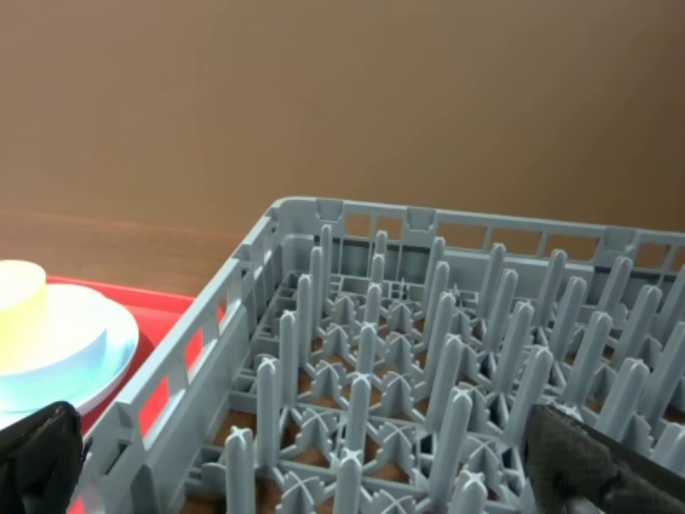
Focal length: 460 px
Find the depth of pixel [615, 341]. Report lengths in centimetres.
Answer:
~42.0 centimetres
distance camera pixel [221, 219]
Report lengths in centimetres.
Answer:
~64.7 centimetres
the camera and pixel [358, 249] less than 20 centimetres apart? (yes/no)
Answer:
no
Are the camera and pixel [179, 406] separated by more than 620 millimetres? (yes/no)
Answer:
no
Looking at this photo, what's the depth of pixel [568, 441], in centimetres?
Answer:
~8.3 centimetres
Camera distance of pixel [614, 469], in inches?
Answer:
~2.8 inches
